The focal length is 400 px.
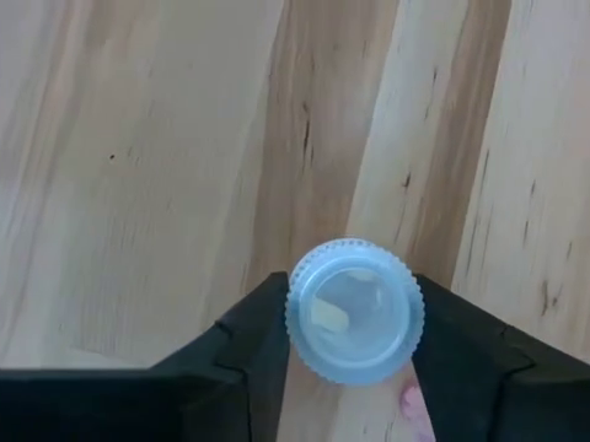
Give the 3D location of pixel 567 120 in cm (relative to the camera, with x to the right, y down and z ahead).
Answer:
(10.7, -4.0, 15.0)

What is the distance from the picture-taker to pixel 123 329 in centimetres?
14.7

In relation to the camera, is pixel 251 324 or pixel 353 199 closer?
pixel 251 324

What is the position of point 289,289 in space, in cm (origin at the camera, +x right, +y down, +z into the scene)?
(-0.1, 1.6, 9.3)

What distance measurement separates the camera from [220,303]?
147 millimetres

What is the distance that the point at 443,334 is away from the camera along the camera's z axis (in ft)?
0.253

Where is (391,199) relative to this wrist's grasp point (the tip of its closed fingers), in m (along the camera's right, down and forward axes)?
(0.020, -0.028, 0.040)

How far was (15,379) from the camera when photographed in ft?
0.118

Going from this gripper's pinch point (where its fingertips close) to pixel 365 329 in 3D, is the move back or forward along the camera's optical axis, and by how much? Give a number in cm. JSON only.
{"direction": "back", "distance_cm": 2.5}

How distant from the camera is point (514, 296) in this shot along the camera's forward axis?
14.6cm

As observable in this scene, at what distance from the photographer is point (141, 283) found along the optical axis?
0.148 m

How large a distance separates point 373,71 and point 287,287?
9.9cm

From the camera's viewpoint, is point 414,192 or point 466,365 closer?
point 466,365

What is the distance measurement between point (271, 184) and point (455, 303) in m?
0.085

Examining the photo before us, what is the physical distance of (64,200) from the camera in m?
0.150

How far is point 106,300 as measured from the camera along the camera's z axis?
14.7 cm

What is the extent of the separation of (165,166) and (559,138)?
15.2 centimetres

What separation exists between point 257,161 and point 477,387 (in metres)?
0.109

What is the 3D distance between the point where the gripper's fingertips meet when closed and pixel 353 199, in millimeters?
49

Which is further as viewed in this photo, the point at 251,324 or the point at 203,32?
the point at 203,32

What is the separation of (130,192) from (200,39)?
63mm

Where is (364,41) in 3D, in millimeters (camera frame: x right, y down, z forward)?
(27, -70, 153)

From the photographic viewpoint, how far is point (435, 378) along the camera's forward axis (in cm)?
8.1

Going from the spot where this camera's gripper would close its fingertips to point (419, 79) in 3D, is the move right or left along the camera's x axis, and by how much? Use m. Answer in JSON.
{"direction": "right", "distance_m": 0.032}

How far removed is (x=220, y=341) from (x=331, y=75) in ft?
0.383
